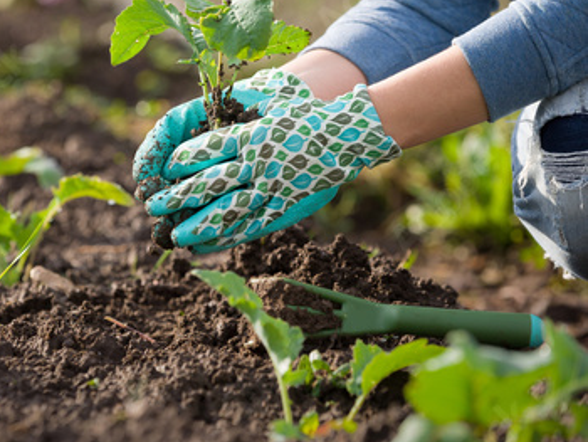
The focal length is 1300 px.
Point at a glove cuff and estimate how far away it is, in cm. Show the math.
Position in the image: (362, 128)
Edges: (341, 96), (383, 162)
Span in the image = √((383 - 341)² + (162 - 96)²) = 78 px
Physical span ≈ 6.3 cm
Distance from the camera = focal length · physical span / span in the image = 1300 · 6.3 / 78 = 105.0 cm
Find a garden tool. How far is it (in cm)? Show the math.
Position in the image: (427, 320)
Edges: (289, 306), (541, 333)
Span in the image = √((541 - 289)² + (333 - 306)²) = 253 px
Physical span ≈ 20.5 cm
Distance from the camera = focal length · physical span / span in the image = 1300 · 20.5 / 253 = 105.3 cm
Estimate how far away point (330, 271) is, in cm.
116.1
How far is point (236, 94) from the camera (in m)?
1.15
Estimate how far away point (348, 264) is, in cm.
117.6
